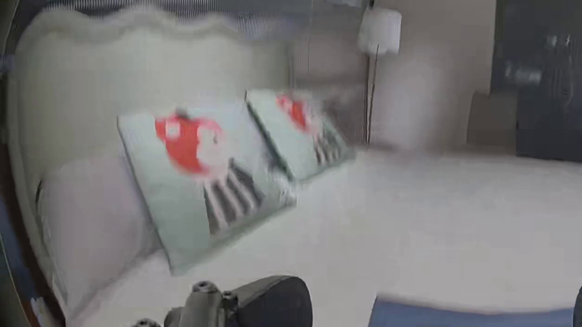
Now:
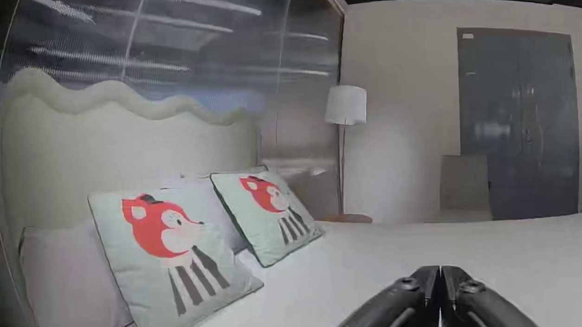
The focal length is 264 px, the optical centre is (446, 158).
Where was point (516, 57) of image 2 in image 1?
[557, 2]
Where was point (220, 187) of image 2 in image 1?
[255, 105]
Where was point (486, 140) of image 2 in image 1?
[516, 82]
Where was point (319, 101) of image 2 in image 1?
[352, 25]
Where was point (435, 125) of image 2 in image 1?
[467, 59]
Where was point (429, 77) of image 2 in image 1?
[466, 10]
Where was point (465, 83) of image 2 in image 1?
[502, 20]
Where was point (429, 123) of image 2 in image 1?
[461, 56]
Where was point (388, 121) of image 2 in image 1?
[419, 50]
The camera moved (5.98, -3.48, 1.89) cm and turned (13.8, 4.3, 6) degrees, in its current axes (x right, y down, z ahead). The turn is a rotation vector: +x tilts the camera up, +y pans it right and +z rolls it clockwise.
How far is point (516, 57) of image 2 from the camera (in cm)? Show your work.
Same point in image 1: (557, 2)
Lens distortion: too large to triangulate
Depth ~ 288.9 cm
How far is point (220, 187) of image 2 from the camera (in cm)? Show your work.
Same point in image 1: (255, 105)
Lens distortion: too large to triangulate
Depth ~ 73.6 cm
